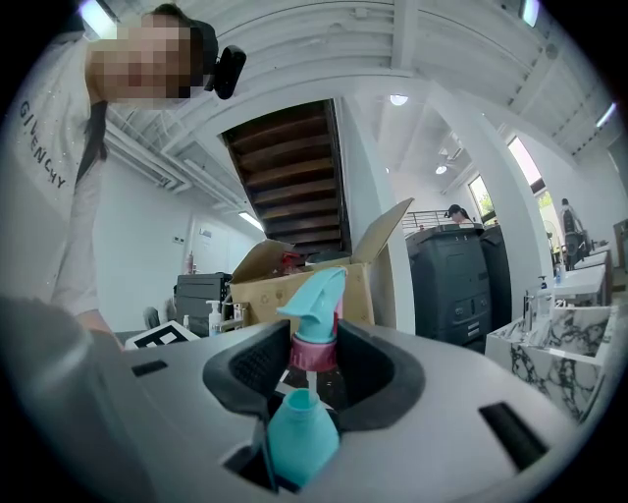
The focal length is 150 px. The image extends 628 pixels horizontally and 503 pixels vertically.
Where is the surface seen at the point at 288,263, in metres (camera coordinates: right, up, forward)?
(-0.155, -0.089, 0.933)

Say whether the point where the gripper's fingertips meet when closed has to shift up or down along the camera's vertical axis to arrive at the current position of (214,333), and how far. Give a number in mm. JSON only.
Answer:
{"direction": "down", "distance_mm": 247}

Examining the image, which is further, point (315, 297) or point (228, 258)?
point (228, 258)

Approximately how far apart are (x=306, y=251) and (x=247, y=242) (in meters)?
2.17

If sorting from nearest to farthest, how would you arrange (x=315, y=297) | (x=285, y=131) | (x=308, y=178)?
(x=315, y=297)
(x=285, y=131)
(x=308, y=178)

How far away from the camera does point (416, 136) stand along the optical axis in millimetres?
3456

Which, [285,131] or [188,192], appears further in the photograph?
[188,192]

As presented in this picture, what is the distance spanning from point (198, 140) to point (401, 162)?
239.64 inches

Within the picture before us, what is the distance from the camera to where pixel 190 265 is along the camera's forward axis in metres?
1.01

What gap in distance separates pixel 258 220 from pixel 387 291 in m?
2.00

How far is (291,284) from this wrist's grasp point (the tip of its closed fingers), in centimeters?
36.2

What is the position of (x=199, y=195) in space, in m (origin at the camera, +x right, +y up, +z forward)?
(-2.171, 1.029, 2.333)

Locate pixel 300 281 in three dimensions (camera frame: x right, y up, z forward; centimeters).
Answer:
(-3.9, -9.9, 45.4)

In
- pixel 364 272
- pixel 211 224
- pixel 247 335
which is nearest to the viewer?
pixel 247 335

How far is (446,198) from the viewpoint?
4.70 meters

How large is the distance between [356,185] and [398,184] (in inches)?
205.14

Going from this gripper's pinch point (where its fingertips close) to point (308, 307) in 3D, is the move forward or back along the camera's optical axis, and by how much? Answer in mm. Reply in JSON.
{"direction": "back", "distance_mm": 18}

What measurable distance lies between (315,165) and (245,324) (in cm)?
173.5

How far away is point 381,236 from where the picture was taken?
48.0cm

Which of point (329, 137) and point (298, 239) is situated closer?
point (329, 137)

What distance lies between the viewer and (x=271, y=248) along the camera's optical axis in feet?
2.17

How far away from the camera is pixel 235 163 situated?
1548 mm

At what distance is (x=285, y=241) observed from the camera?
245.1cm

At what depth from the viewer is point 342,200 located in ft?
6.33

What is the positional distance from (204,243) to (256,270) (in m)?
2.51

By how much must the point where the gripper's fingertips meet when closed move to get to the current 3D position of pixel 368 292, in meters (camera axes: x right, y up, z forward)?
(0.174, -0.075, 0.317)

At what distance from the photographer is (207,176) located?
5.627 feet
